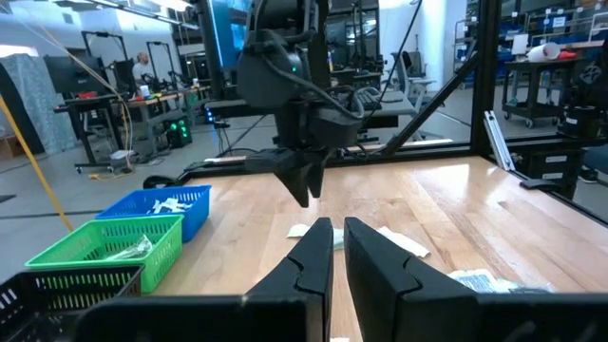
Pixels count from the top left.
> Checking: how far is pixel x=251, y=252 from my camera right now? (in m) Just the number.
0.439
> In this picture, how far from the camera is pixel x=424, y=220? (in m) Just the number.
0.473
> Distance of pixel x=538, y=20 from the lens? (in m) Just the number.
3.447
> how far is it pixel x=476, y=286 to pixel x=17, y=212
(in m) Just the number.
4.051
